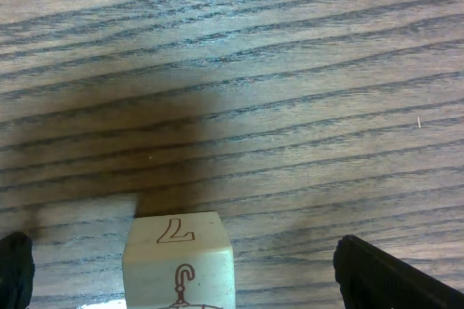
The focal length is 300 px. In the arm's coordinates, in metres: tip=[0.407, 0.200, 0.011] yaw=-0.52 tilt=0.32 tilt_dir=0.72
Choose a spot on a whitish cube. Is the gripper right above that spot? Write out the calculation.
Whitish cube: pixel (178, 253)
Spot straight below the gripper: (190, 250)
Gap right in the picture ≈ -0.005 m
Gap up in the picture ≈ 0.006 m
Picture right, in the arm's axes = (cos(yaw), sin(yaw)) = (cos(-0.52), sin(-0.52)) = (0.868, -0.497)
Picture up, in the arm's axes = (-sin(yaw), cos(yaw)) = (0.497, 0.868)
Move = gap right × picture right + gap up × picture up = -0.005 × (0.868, -0.497) + 0.006 × (0.497, 0.868) = (-0.001, 0.008) m
Target = tip + move = (0.407, 0.200) + (-0.001, 0.008) = (0.406, 0.208) m
Distance to move = √((-0.001)² + 0.008²) = 0.008 m
Lined up (within 0.02 m)? 0.008 < 0.02, so yes
